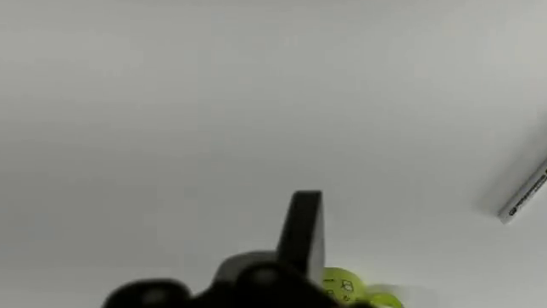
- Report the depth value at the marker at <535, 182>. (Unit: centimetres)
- The marker at <535, 182> is at a depth of 55.8 cm.
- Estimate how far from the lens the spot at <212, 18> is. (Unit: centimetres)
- Relative to the camera, the spot at <212, 18> sits at a depth of 48.8 cm.
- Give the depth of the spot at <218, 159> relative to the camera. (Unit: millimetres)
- From the lens, the spot at <218, 159> is about 561 mm away.
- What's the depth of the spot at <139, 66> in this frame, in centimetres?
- Measured from the camera, the spot at <139, 66> is 51.3 cm away.
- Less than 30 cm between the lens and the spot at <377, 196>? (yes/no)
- no
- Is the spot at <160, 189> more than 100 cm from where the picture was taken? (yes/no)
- no
